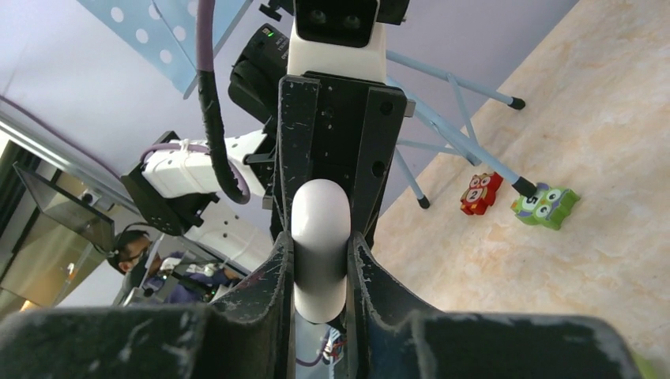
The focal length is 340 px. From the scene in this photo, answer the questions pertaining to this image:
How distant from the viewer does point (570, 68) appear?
0.557m

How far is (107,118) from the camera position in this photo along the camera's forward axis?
2.563 ft

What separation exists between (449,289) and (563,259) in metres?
0.162

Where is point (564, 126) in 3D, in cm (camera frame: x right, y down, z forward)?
(33.2, -9.4, 48.9)

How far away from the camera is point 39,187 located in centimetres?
72.6

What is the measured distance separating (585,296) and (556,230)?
9.1 cm

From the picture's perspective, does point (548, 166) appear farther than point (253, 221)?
No

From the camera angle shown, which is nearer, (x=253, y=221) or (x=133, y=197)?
(x=133, y=197)

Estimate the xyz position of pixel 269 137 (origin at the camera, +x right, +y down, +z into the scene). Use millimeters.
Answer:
(-68, -56, 353)

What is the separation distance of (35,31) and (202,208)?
23.54 inches

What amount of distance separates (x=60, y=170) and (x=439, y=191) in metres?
0.874

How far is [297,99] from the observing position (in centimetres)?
18.0

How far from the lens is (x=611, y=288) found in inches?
12.38

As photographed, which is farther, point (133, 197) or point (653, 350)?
point (133, 197)

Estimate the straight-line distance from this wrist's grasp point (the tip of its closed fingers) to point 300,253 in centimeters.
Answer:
2.6

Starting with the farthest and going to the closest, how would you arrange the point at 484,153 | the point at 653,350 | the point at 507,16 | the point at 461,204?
the point at 507,16
the point at 461,204
the point at 484,153
the point at 653,350

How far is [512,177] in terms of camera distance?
43.7 cm

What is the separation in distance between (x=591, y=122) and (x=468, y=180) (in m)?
0.203

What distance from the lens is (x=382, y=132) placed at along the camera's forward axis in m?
0.183

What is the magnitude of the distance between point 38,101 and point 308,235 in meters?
0.949

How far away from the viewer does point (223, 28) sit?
46.3 cm

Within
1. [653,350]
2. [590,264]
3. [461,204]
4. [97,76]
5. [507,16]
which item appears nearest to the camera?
[653,350]

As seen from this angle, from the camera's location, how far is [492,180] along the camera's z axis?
0.528m

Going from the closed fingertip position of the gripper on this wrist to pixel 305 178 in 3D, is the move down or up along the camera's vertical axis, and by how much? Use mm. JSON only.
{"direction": "up", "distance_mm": 28}

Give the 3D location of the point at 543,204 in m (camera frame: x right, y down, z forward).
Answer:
(0.254, 0.015, 0.414)

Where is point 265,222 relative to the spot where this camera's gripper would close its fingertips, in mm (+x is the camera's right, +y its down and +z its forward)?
(-178, 58, 737)

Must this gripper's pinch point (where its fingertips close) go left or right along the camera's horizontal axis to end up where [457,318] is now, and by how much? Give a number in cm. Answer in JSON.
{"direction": "right", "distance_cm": 1.6}
